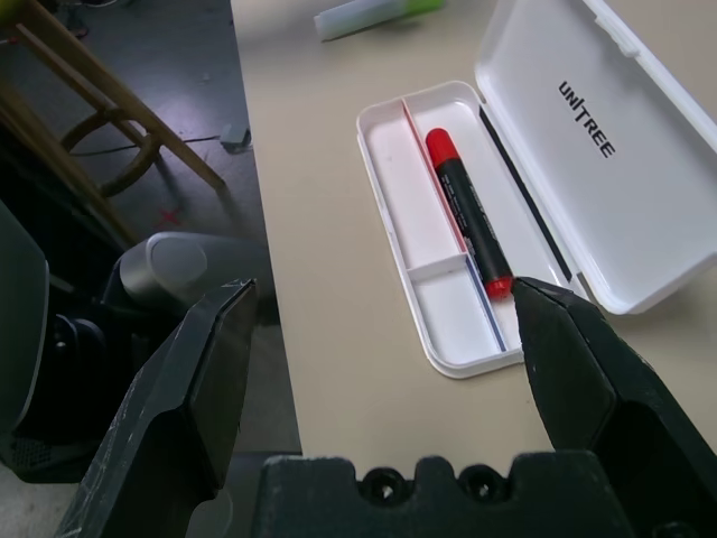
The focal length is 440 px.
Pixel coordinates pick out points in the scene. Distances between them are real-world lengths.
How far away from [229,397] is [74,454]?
309 mm

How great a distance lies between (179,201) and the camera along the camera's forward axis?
1279 millimetres

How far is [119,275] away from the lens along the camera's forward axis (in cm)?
43.0

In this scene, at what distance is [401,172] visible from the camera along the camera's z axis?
29.6 centimetres

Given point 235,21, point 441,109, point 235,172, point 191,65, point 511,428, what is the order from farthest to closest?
point 191,65 → point 235,172 → point 235,21 → point 441,109 → point 511,428

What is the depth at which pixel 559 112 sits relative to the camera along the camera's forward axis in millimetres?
239

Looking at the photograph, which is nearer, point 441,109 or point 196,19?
point 441,109

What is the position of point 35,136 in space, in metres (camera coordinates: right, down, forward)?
(-0.645, -0.268, 0.892)

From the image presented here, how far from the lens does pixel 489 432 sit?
0.215 meters

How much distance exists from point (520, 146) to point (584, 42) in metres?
0.069

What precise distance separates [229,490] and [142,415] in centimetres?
32.6

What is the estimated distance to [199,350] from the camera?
8.6 centimetres

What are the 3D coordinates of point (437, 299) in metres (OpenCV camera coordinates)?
(0.048, 0.018, 0.248)

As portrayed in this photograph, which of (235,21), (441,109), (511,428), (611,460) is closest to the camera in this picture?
(611,460)

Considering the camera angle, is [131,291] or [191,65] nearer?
[131,291]

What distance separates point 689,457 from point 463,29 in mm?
366

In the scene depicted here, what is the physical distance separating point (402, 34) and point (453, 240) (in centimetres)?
20.5

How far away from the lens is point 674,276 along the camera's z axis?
17.8cm

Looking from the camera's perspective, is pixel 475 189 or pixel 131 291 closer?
pixel 475 189

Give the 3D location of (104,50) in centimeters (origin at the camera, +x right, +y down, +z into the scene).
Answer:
(-97.0, -85.1, 172.1)

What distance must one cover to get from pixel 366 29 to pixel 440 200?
0.635 ft

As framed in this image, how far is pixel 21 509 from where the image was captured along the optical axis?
1.038 m

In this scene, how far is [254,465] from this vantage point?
1.254 ft
